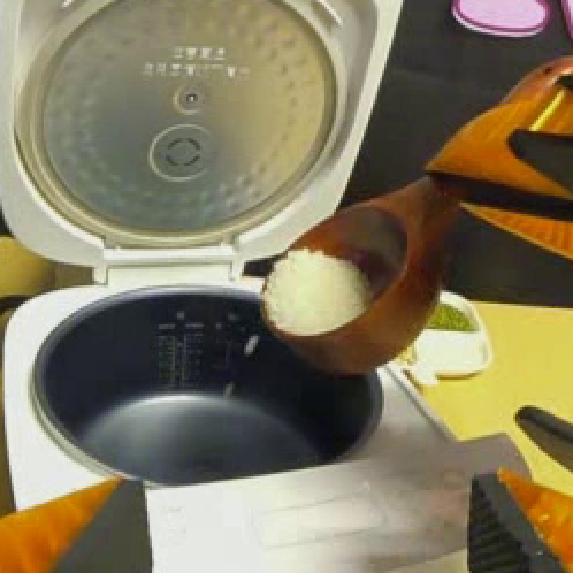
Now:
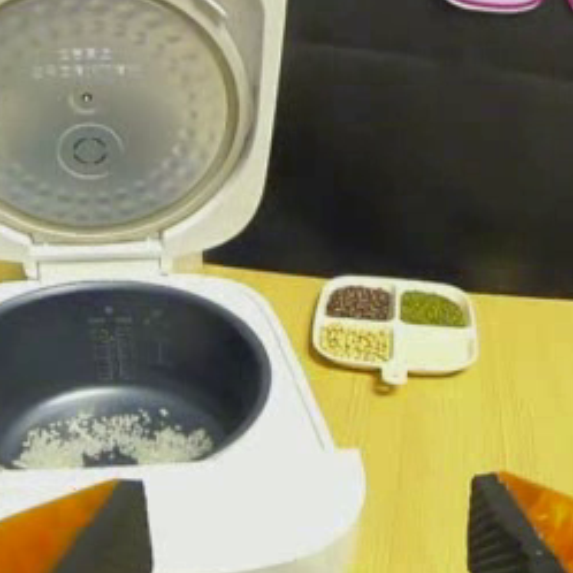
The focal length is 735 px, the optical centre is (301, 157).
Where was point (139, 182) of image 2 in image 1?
[224, 187]
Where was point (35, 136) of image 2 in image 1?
[129, 135]
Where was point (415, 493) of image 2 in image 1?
hidden
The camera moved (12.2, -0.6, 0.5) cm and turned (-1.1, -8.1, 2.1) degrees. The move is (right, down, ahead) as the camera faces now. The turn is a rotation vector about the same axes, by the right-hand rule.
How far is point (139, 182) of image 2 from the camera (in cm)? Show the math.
In image 1: (224, 187)
Lens distortion: small
With the camera's turn undone = (224, 187) rotated by (1.1, 8.1, -2.1) degrees = (329, 174)
Shift in x = 329 - 139 = 190 px
Pixels from centre = 329 - 301 = 28 px
Depth = (focal length * move right - pixels from centre * move ahead) / shift = (735 * 12.2 - 28 * 0.5) / 190 = (8967 - 14) / 190 = 8953 / 190 = 47.1 cm
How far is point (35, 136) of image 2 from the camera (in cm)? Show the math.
In image 1: (129, 135)
Lens distortion: too large to triangulate
Estimated depth ≈ 43.2 cm
